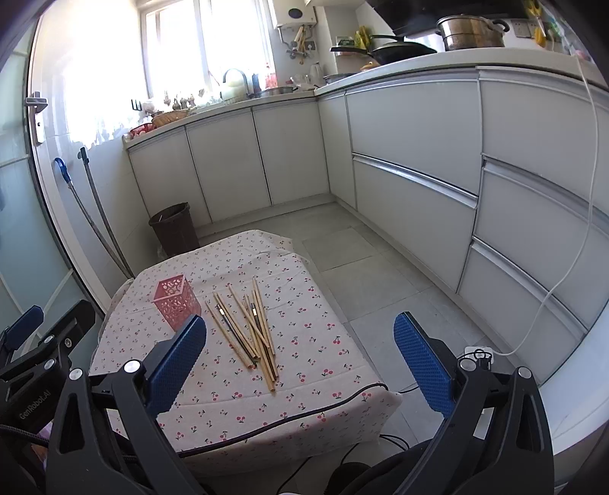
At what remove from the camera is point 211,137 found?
1188mm

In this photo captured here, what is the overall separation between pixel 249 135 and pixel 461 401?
1.448 m

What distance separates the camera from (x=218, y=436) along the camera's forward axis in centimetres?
25.8

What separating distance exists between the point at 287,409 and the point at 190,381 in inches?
7.49

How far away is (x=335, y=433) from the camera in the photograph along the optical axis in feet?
0.990

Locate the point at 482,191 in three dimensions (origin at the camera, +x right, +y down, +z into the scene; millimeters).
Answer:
(450, -148, 436)

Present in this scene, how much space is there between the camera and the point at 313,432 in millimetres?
275

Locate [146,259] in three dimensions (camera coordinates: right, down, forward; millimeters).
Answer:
(-876, 44, 1127)

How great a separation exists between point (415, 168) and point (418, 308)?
478 millimetres

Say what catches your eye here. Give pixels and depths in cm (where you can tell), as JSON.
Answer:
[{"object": "white cord", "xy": [590, 213]}, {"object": "floor socket", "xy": [478, 352], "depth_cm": 47.4}, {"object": "black cable", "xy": [305, 414]}]

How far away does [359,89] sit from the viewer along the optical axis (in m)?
0.788

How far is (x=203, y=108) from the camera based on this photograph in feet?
4.889

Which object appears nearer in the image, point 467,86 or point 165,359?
point 165,359

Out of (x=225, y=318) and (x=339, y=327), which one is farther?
(x=225, y=318)

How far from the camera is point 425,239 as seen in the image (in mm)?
740

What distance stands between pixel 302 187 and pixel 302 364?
1.297 meters

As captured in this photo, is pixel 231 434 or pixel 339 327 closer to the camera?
pixel 231 434

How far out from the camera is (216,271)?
63.4cm
